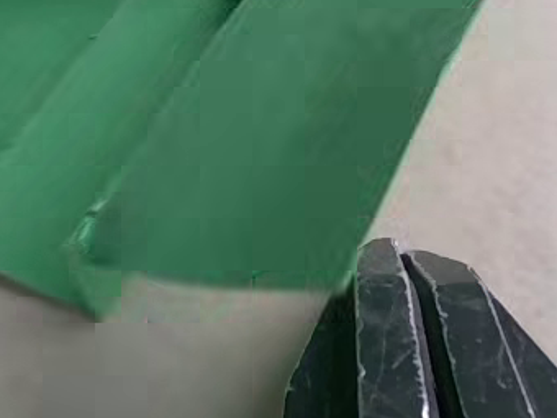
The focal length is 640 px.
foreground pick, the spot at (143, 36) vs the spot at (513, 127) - The spot at (513, 127)
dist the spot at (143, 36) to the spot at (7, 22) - 3.4 cm
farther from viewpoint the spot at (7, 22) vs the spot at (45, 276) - The spot at (7, 22)
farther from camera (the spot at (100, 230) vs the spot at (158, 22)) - The spot at (158, 22)
